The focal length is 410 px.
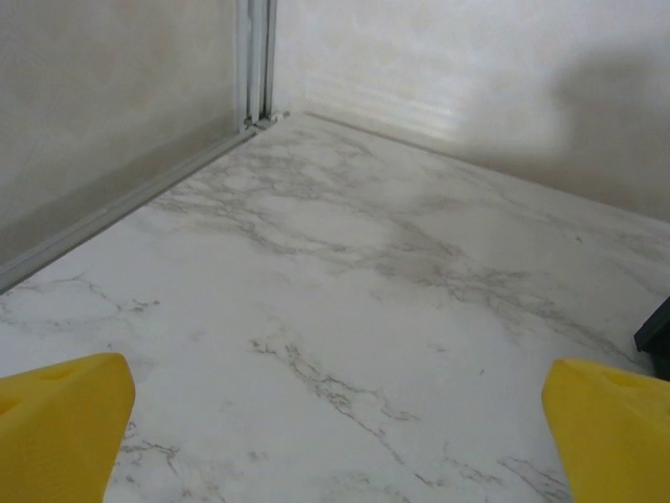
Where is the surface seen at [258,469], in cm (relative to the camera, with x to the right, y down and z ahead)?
(-3.3, 9.7, 18.0)

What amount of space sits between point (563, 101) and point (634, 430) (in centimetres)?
42.1

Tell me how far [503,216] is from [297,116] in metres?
0.27

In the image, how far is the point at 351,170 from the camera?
0.41 meters

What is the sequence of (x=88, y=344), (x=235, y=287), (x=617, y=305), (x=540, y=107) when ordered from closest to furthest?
(x=88, y=344)
(x=235, y=287)
(x=617, y=305)
(x=540, y=107)

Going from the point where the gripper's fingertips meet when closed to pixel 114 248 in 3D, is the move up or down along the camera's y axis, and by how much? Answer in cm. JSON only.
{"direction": "up", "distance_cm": 3.0}

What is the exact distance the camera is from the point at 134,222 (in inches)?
11.89

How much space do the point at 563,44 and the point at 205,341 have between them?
40.5 cm

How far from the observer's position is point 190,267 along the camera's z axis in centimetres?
27.3

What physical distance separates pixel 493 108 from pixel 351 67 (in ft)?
0.55

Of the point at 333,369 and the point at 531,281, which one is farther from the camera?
the point at 531,281

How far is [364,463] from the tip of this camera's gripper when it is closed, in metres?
0.12

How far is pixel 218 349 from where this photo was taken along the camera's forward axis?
22.6 cm

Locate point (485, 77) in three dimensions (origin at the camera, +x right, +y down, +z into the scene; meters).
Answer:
(0.157, -0.179, 0.421)

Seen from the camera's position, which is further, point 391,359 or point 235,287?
point 235,287

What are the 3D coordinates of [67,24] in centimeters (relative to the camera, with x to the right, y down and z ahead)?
(-18.6, -15.7, 28.4)

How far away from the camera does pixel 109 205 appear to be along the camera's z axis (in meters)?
0.32

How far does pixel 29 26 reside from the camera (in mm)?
262

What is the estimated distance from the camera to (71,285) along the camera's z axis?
9.73 inches

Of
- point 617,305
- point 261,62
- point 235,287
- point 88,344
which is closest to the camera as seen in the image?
point 88,344

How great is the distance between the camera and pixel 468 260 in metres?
0.32

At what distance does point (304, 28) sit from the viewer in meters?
0.47

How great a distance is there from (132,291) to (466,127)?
1.246 feet

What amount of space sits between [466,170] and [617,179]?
15.4cm

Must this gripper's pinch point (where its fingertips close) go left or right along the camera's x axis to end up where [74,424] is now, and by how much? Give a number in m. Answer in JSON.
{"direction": "left", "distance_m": 0.050}

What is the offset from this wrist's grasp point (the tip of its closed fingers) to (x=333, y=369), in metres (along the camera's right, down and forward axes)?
(-0.001, 0.036, 0.131)

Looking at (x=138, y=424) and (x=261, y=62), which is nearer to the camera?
(x=138, y=424)
